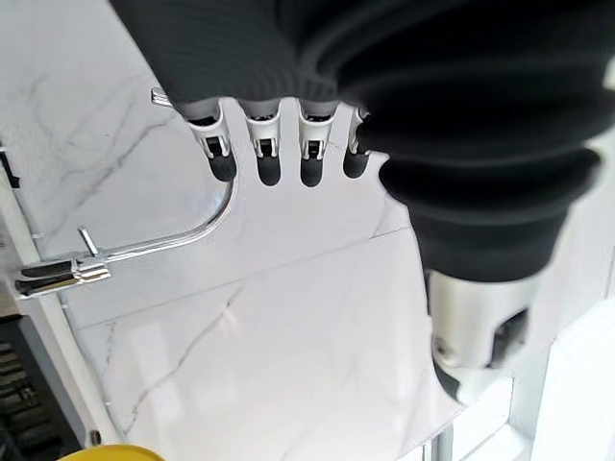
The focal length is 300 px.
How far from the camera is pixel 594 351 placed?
57.07 inches

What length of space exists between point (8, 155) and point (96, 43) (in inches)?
8.27

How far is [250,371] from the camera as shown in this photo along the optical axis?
0.662 metres

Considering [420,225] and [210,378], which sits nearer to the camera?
[420,225]

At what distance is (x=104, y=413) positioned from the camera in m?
0.530

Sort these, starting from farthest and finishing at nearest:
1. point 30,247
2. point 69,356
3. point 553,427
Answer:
point 553,427 → point 69,356 → point 30,247

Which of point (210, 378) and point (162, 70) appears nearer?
point (162, 70)

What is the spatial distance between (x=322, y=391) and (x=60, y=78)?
2.671 feet

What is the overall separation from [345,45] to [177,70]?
0.116 feet

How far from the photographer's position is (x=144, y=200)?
1.678ft

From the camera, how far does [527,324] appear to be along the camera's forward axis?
0.242 ft

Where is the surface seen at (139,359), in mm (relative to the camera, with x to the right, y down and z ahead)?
(-316, 200, 546)

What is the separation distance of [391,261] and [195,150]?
1.845ft

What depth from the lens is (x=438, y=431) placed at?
3.625ft

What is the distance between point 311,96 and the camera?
6.7 centimetres

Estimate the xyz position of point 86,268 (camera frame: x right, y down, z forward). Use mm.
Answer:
(-290, 23, 381)

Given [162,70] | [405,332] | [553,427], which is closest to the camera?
[162,70]

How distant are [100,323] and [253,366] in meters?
0.307

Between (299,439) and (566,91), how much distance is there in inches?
34.77

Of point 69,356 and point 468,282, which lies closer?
point 468,282

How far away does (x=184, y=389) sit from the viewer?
597mm

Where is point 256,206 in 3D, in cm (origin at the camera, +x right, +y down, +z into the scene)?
(-11.6, -9.0, 60.6)

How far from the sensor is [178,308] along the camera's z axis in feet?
1.854
